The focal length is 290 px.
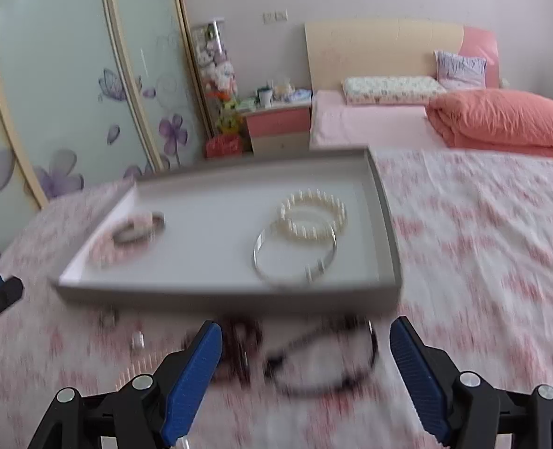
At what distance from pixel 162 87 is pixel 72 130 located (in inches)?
31.55

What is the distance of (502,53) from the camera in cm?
148.0

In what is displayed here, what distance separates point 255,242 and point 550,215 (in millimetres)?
318

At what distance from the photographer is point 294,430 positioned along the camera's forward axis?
4.98 inches

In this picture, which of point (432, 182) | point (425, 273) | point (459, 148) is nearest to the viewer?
point (425, 273)

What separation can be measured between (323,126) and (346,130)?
13.4cm

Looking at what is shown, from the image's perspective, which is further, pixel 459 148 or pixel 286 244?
pixel 459 148

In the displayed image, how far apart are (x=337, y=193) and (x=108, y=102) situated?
4.605ft

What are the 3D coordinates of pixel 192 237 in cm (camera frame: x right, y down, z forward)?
(-8.6, 1.2, 28.7)

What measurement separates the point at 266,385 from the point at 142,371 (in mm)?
94

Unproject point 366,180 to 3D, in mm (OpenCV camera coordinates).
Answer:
(96, -48, 300)

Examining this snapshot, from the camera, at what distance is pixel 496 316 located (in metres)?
0.15

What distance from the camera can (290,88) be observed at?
6.334 ft

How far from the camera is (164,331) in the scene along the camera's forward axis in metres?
0.20

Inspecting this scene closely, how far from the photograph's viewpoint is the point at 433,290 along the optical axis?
18.0cm

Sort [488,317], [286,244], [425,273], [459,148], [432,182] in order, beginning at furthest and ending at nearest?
[459,148] > [432,182] > [286,244] > [425,273] > [488,317]

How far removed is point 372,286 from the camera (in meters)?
0.15

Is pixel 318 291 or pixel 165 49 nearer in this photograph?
pixel 318 291

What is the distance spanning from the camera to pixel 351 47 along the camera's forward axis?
1731 millimetres

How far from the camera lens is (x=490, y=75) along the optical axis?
1541mm

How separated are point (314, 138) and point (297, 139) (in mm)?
642

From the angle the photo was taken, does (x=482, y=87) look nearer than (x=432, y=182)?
No

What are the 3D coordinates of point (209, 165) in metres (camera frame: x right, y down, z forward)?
(-0.087, -0.076, 0.362)
